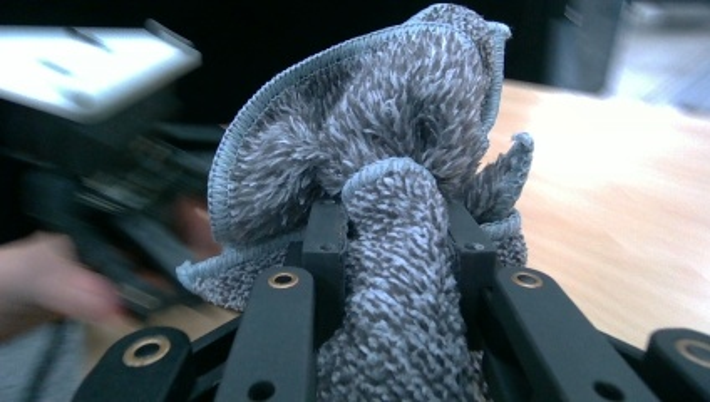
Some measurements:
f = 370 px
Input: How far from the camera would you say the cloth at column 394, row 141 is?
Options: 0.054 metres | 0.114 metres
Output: 0.114 metres
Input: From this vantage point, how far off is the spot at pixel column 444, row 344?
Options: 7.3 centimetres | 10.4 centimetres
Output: 7.3 centimetres
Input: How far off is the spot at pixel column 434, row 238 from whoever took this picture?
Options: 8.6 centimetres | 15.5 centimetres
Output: 8.6 centimetres
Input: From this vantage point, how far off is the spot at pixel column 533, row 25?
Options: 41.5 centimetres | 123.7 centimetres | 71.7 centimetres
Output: 123.7 centimetres
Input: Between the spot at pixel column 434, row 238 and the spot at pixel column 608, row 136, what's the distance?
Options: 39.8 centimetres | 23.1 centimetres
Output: 39.8 centimetres
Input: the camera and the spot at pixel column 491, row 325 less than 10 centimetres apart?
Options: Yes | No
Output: Yes
